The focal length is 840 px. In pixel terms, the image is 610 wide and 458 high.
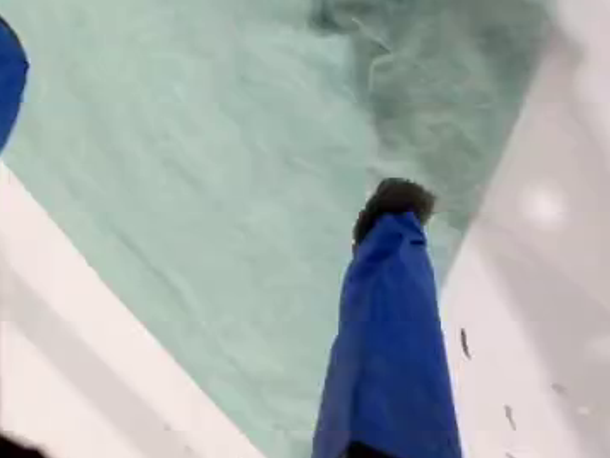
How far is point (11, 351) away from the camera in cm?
43.4

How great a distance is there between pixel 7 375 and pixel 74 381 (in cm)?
4.6

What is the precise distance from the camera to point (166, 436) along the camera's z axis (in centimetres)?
40.2

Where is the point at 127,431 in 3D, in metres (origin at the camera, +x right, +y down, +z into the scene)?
(-0.087, 0.100, 0.414)

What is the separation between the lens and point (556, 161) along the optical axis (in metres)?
0.262

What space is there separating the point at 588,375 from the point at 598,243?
0.050 meters

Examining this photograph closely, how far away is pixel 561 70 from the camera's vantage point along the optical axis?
9.87 inches

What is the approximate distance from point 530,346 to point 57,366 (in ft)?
0.791

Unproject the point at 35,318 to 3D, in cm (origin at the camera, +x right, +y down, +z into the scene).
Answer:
(-13.0, 4.4, 41.7)

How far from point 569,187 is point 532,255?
1.12 inches

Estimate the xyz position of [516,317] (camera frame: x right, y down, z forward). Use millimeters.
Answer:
(75, 31, 291)

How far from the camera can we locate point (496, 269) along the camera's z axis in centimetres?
28.9

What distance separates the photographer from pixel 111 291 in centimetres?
38.3

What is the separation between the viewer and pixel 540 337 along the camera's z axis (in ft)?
0.949

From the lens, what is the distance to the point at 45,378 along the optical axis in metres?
0.429

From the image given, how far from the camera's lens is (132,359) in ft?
1.295

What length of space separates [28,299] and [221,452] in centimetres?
11.9
